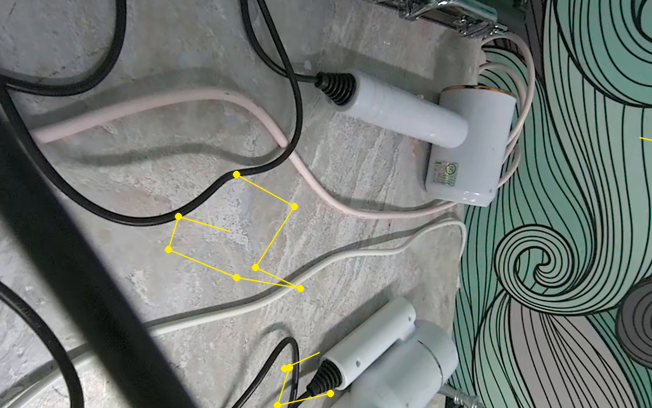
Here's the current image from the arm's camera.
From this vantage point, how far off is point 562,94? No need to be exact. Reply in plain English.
Close to 55 centimeters.
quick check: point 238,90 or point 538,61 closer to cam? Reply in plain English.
It looks like point 238,90 is nearer.
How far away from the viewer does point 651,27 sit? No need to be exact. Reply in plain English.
It's 49 centimeters away.
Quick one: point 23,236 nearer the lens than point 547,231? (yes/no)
yes
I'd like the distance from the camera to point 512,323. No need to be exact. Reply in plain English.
About 63 centimeters from the camera.
